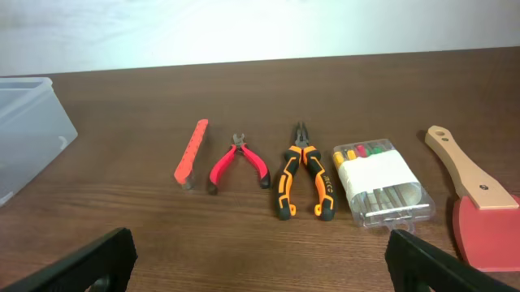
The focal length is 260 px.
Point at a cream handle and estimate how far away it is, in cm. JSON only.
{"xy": [477, 186], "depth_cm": 26.1}
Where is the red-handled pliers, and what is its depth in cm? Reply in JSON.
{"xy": [239, 145], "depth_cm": 36.2}
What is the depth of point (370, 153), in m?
0.295
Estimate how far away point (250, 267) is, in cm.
24.1
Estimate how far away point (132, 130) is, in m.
0.439
